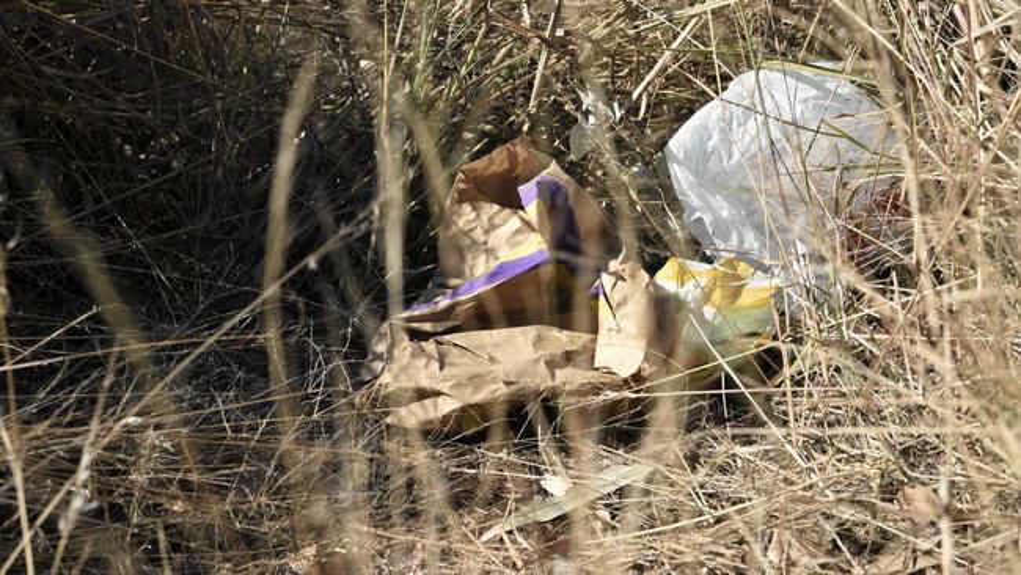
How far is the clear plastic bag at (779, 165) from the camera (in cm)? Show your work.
Edge pixels: (696, 239), (864, 90)
Actual size: about 21.4 cm
Apparent size = sqrt((864 - 696)^2 + (239 - 90)^2) = 225 px
Focal length: about 3330 px
Depth = focal length * actual size / apparent size = 3330 * 21.4 / 225 = 316.7 cm
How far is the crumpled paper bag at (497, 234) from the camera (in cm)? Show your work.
Edge pixels: (399, 316), (595, 316)
Actual size: about 18.5 cm
Apparent size = 595 - 399 = 196 px
Depth = focal length * actual size / apparent size = 3330 * 18.5 / 196 = 314.3 cm
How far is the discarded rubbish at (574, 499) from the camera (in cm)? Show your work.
Edge pixels: (480, 537), (649, 464)
Actual size: about 16.3 cm
Apparent size = sqrt((649 - 480)^2 + (537 - 464)^2) = 184 px
Depth = focal length * actual size / apparent size = 3330 * 16.3 / 184 = 295.0 cm
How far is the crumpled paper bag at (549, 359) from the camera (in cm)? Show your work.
Edge pixels: (376, 382), (775, 299)
Actual size: about 37.3 cm
Apparent size = sqrt((775 - 376)^2 + (382 - 299)^2) = 408 px
Depth = focal length * actual size / apparent size = 3330 * 37.3 / 408 = 304.4 cm
